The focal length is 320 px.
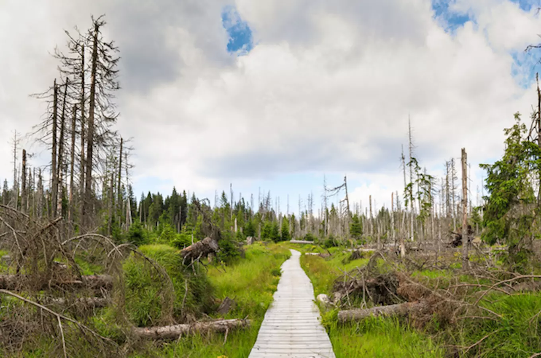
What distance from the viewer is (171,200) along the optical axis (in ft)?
258

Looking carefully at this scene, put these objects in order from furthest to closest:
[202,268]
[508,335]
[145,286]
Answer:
[202,268] > [145,286] > [508,335]

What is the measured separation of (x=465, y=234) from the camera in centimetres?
1332

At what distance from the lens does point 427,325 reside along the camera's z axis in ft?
25.6

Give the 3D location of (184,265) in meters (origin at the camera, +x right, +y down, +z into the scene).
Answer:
(-2.43, 2.45, 9.16)

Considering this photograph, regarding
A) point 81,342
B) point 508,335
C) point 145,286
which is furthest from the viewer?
point 145,286

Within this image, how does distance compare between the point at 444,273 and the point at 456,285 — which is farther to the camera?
the point at 444,273

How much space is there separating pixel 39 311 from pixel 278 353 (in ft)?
15.3

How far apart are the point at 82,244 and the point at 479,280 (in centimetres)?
1124

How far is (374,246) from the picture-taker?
3238 cm

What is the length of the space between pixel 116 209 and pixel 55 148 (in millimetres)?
24858

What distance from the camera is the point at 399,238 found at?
64.7 ft

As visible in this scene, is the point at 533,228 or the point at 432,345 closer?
the point at 432,345

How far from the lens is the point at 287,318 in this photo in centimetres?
916

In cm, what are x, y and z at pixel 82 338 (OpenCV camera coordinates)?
(-211, 178, 363)

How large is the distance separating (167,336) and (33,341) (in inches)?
166

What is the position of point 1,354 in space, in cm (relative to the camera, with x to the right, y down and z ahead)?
(-331, 216, 400)

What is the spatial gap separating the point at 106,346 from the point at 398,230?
46.7 metres

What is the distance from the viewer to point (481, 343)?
21.8 feet

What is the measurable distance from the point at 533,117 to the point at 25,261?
13.7m

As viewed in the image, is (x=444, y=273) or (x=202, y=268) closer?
(x=202, y=268)

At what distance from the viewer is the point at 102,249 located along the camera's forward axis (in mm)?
4641

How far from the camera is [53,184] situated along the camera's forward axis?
18016 millimetres
